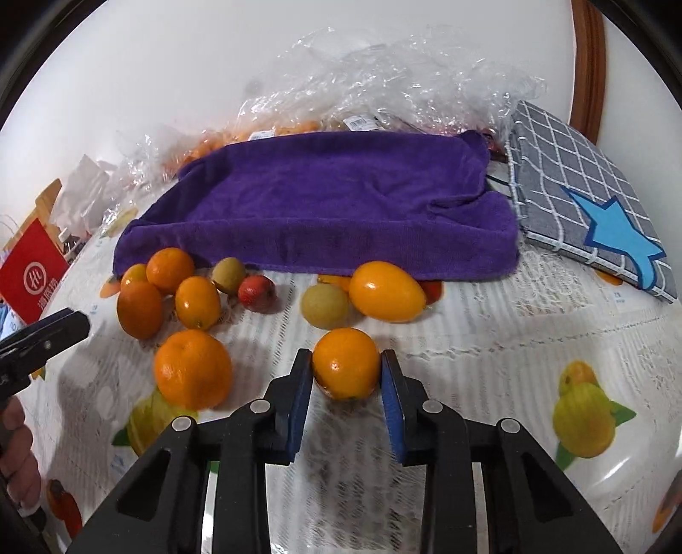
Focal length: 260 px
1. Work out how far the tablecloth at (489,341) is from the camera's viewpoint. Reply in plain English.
It's roughly 13.3 centimetres from the lens.
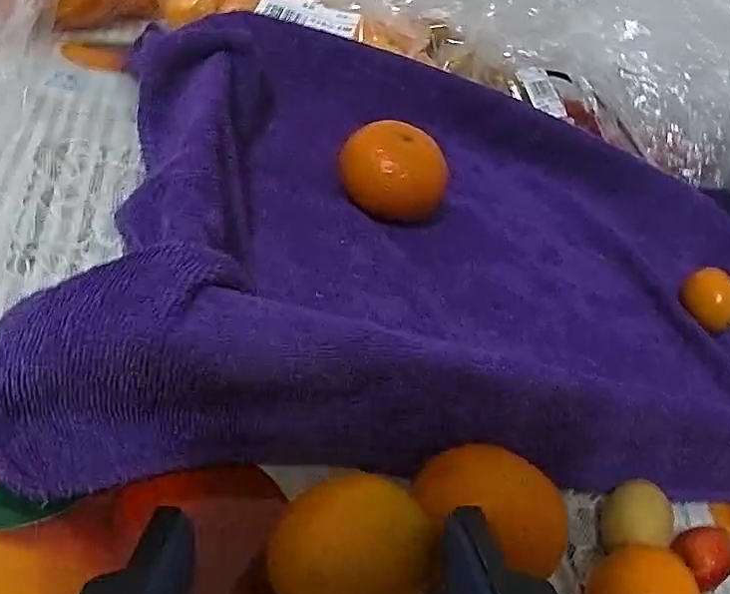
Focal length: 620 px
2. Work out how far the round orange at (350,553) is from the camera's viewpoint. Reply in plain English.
It's roughly 10.2 centimetres from the lens.
